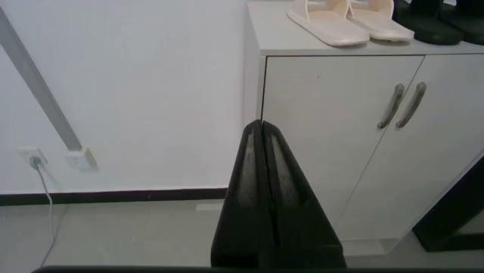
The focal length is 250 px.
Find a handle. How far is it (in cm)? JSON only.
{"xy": [397, 97], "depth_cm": 44.3}
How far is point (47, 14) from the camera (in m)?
0.591
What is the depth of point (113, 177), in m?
0.978
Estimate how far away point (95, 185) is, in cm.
100.1
